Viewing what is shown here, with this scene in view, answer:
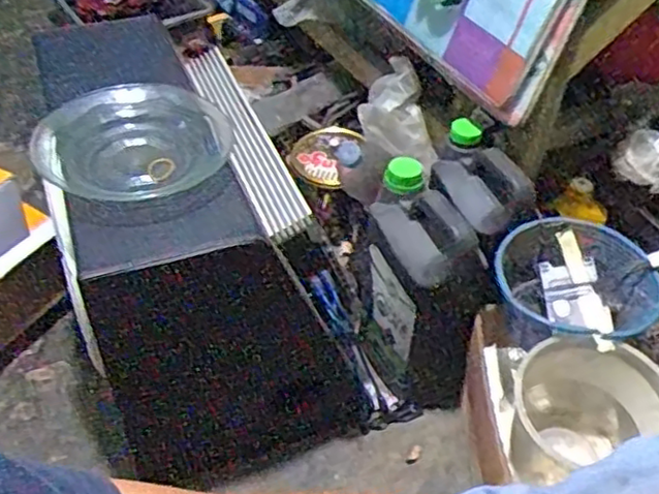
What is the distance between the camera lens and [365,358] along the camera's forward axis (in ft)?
3.34

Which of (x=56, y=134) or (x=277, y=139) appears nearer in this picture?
(x=56, y=134)

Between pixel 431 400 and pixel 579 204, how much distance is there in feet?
1.26

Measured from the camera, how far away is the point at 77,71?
5.186 ft

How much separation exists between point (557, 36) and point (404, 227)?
0.31 metres

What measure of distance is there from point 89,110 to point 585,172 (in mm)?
726

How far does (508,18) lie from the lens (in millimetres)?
919

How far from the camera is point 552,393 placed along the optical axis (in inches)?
37.04

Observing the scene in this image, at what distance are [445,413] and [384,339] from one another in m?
0.14

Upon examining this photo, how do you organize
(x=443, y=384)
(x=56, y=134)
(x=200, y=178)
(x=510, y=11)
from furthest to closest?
1. (x=443, y=384)
2. (x=510, y=11)
3. (x=56, y=134)
4. (x=200, y=178)

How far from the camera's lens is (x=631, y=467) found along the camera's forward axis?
1.446 ft

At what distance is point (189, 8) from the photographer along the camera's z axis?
1.82 metres

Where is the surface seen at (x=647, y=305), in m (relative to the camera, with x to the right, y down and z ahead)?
(0.395, 0.073, 0.862)

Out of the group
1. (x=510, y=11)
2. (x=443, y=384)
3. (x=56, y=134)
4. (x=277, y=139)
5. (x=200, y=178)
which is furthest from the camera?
(x=277, y=139)

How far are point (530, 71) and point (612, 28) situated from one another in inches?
4.79

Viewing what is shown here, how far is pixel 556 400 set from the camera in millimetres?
938

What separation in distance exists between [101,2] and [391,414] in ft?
4.30

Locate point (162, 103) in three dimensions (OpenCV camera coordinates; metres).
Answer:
(-0.207, -0.178, 0.862)

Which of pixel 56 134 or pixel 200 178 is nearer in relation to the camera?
pixel 200 178

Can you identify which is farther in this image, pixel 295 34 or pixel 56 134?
pixel 295 34

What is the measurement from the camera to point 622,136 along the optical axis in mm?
1175

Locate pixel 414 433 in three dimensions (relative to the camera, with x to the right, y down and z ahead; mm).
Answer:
(125, 273, 1015)

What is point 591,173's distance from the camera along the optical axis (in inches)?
41.63
